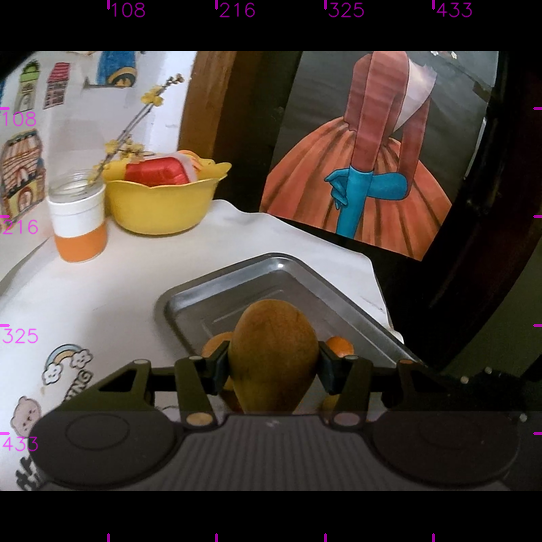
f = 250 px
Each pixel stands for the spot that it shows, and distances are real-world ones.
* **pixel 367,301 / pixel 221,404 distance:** 27 cm
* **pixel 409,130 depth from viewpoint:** 53 cm
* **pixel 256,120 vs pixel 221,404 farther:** pixel 256,120
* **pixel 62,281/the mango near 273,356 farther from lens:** pixel 62,281
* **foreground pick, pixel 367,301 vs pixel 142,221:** pixel 142,221
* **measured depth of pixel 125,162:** 34 cm
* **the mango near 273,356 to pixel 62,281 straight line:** 29 cm
